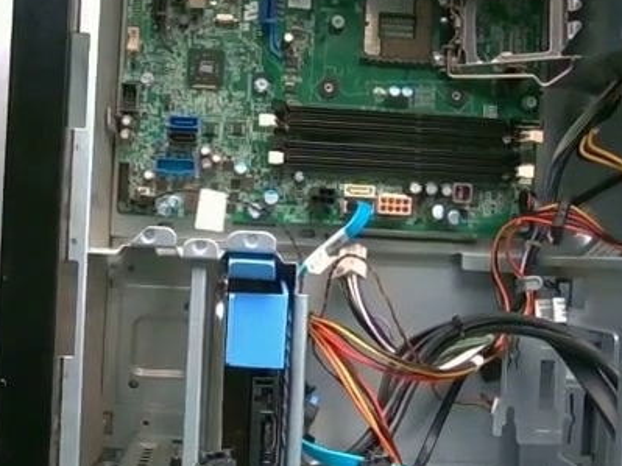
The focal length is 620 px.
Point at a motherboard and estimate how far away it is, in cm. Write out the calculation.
Position in the image: (346, 111)
Edge pixels: (122, 56), (565, 56)
Size in the image = 565 - 122 = 443 px
True size ≈ 24.7 cm
Depth = focal length · true size / size in the image = 620 · 24.7 / 443 = 34.6 cm
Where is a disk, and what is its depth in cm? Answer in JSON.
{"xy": [256, 446], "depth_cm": 22.1}
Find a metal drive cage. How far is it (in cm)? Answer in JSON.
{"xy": [145, 346], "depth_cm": 37.1}
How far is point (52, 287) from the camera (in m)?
0.198
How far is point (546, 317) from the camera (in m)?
0.326
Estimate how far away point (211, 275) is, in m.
0.223
